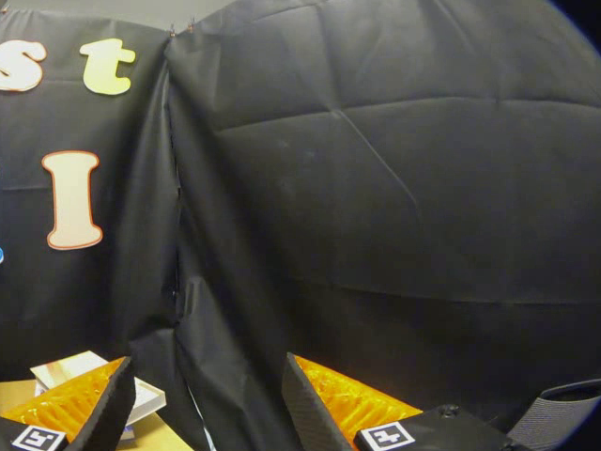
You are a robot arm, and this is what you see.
### Which is closer: the black cloth wall at <403, 175>, the spot at pixel <271, 23>?
black cloth wall at <403, 175>

### How far back from the lens is the white book at <145, 396>, in cm? No need to be exact. Just the number.
41

### how far the black cloth wall at <403, 175> from the white book at <145, 396>
Measure in cm. No need to be exact. Just the number.
65

### The spot at pixel <440, 305> or the spot at pixel <306, 234>, farther from camera?
spot at pixel <306, 234>

### What's the camera depth reading for the spot at pixel <420, 316>, in cm? No need to be exact. Just the number.
50

